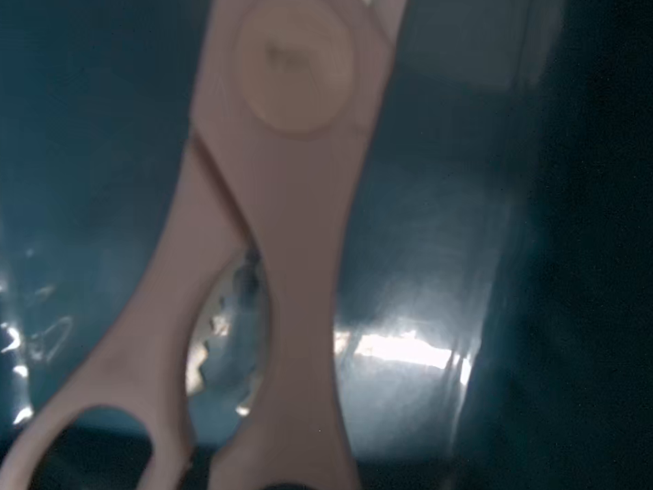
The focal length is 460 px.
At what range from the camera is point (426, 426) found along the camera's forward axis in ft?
0.434

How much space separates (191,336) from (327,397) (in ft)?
0.083

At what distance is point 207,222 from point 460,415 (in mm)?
95

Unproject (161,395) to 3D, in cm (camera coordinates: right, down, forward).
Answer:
(-2.8, 2.5, 8.0)

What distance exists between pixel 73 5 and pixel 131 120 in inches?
0.98

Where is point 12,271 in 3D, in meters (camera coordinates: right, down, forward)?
(-0.086, 0.007, 0.131)

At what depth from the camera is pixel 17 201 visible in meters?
0.124

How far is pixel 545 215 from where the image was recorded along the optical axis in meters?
0.109

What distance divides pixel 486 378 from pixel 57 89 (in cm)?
12.8

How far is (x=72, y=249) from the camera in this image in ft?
0.417

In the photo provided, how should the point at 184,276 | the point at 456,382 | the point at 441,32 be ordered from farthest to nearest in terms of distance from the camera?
the point at 456,382 > the point at 441,32 > the point at 184,276

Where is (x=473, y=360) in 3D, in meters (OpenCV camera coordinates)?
(0.041, 0.030, 0.124)

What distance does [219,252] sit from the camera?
74 mm

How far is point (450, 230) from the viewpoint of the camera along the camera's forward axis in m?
0.114

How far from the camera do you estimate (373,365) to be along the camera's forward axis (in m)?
0.128

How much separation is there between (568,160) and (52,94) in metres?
0.122

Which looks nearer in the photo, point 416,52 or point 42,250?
point 416,52

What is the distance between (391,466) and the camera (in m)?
0.137

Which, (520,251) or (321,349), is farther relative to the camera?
(520,251)

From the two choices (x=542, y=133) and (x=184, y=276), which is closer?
(x=184, y=276)

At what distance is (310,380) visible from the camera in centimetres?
7.8

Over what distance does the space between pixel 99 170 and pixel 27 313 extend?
0.048m

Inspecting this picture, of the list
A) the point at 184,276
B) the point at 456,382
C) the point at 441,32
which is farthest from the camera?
the point at 456,382
